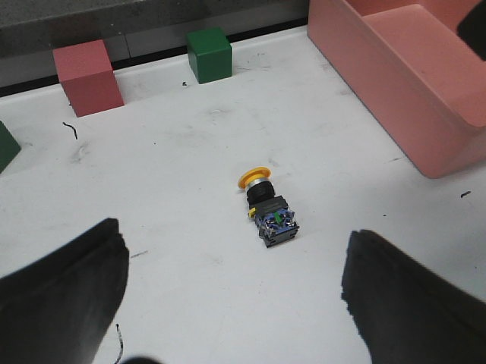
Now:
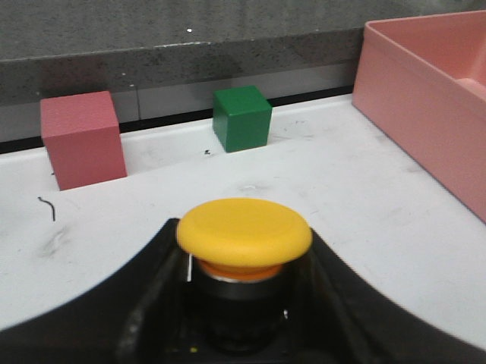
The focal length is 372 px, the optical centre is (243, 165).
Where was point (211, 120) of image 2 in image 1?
[187, 56]
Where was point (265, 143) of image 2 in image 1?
[230, 75]
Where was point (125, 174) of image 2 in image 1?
[122, 104]
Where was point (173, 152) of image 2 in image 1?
[158, 85]
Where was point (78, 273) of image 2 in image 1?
[97, 173]
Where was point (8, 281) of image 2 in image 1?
[52, 179]
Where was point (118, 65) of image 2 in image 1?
[108, 17]
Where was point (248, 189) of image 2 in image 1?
[214, 112]
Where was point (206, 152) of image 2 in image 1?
[184, 83]
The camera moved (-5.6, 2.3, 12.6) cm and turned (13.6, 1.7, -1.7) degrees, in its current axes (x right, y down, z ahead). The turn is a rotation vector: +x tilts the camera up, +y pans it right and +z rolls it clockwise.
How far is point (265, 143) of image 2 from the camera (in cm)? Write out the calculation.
Match in image 1: (230, 75)
Lens distortion: small
With the camera's turn undone = (230, 75) rotated by (-13.6, -1.7, 1.7) degrees = (221, 164)
Shift in x = 221 - 265 = -44 px
Pixels from centre = 221 - 243 = -22 px
Depth = (focal length * move right - pixels from centre * move ahead) / shift = (372 * (-5.6) - (-22) * 12.6) / (-44) = (-2083.2 - (-277.2)) / (-44) = -1806 / (-44) = 41.0 cm
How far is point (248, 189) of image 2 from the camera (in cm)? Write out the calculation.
Match in image 1: (214, 112)
Lens distortion: small
With the camera's turn undone = (214, 112) rotated by (-13.6, -1.7, 1.7) degrees = (203, 200)
Shift in x = 203 - 248 = -45 px
Pixels from centre = 203 - 243 = -40 px
Depth = (focal length * move right - pixels from centre * move ahead) / shift = (372 * (-5.6) - (-40) * 12.6) / (-45) = (-2083.2 - (-504)) / (-45) = -1579.2 / (-45) = 35.1 cm
